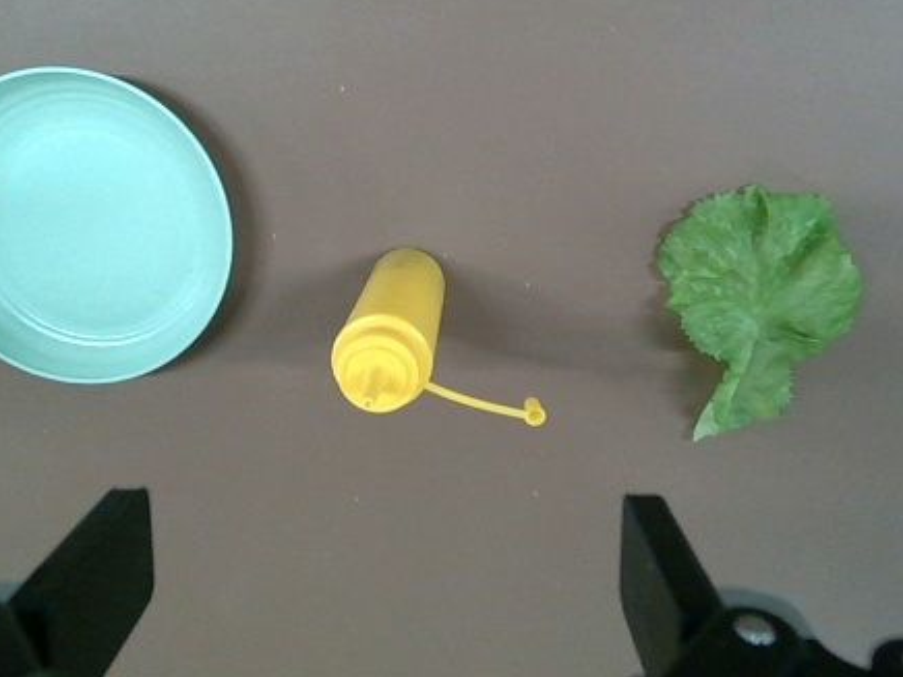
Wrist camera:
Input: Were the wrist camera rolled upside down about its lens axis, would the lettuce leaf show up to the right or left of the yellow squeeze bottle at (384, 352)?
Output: left
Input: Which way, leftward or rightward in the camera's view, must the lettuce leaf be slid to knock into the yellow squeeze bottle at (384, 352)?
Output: leftward
